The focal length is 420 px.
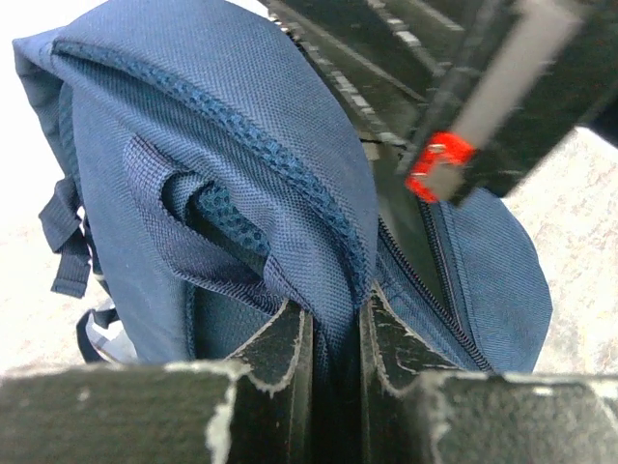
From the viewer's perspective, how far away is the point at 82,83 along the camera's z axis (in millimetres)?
130

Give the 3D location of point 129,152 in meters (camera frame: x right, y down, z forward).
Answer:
(-0.053, -0.024, 0.129)

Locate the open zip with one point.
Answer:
(413, 275)

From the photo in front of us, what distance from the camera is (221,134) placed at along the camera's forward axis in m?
0.114

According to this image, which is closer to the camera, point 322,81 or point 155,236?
point 322,81

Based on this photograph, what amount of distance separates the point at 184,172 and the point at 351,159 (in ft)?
0.162

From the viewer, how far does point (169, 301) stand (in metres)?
0.157

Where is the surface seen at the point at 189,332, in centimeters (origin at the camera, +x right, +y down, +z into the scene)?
(-4.4, 3.7, 15.8)

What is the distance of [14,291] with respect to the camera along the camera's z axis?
0.595 m

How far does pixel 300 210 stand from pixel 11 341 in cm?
60.2

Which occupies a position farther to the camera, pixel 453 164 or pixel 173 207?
pixel 173 207

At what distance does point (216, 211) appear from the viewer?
0.133m

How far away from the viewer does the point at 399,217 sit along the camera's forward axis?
16.3 centimetres

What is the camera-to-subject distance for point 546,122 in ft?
0.214

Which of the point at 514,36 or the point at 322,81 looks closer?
the point at 514,36

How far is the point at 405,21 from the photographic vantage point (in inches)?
3.65

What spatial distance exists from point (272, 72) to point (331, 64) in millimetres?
16
